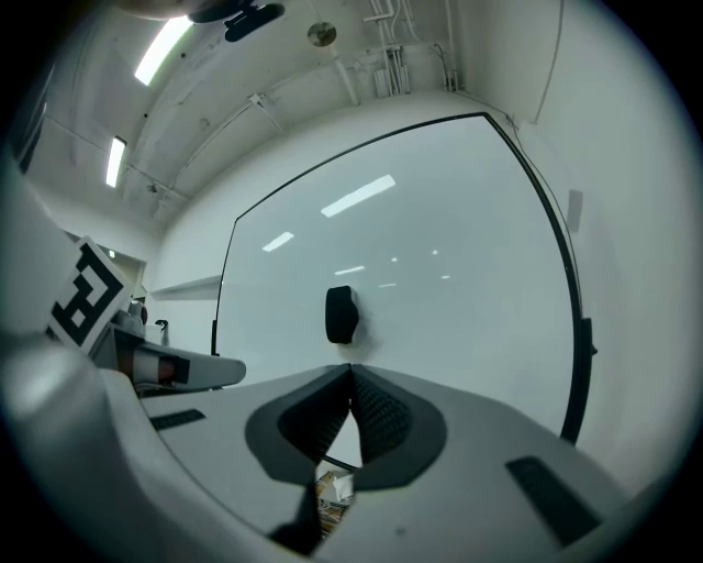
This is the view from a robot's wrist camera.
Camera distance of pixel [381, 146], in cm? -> ~41.3 cm
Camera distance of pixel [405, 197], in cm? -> ~33.9 cm
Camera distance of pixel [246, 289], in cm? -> ~56.6 cm
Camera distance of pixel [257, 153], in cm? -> ~141.0 cm
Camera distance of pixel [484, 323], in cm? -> ~22.0 cm
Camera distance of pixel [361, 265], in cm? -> ~35.2 cm
